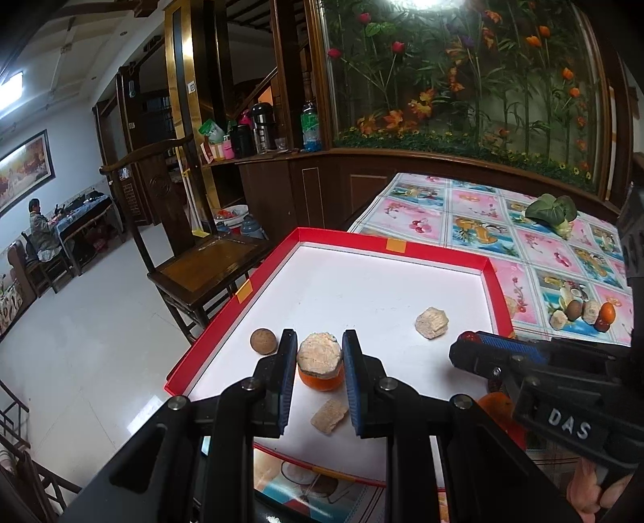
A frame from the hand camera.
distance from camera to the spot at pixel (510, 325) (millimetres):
171
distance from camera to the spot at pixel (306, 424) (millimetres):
151
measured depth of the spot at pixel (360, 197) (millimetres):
1431
